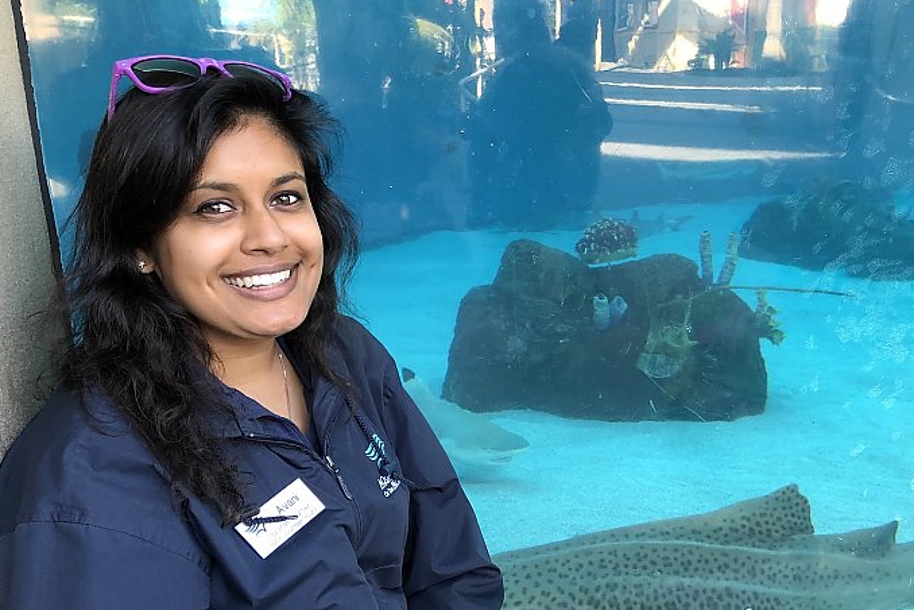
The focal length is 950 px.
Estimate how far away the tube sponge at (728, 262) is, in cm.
289.3
